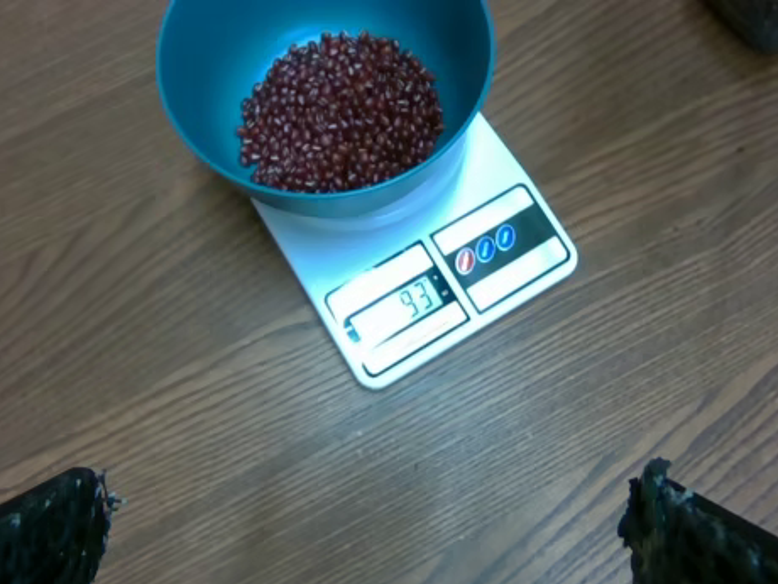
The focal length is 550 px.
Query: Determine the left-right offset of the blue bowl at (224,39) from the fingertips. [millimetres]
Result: Roughly 86 mm to the left for the blue bowl at (224,39).
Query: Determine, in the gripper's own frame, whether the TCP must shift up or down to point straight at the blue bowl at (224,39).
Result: In the gripper frame, the vertical direction toward the blue bowl at (224,39) is up.
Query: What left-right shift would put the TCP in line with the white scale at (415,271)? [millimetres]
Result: Best guess: 24 mm to the right.
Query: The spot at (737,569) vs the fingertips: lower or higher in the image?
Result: The spot at (737,569) is lower in the image.
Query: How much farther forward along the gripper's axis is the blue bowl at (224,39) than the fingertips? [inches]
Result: 10.8 in more.
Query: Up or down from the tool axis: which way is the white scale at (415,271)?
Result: In the gripper's frame, pointing straight at the white scale at (415,271) requires the gripper to move down.
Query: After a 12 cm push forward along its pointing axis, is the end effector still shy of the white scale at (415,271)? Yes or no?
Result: Yes.
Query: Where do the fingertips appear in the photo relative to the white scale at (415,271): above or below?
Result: In the photo, the fingertips are below the white scale at (415,271).
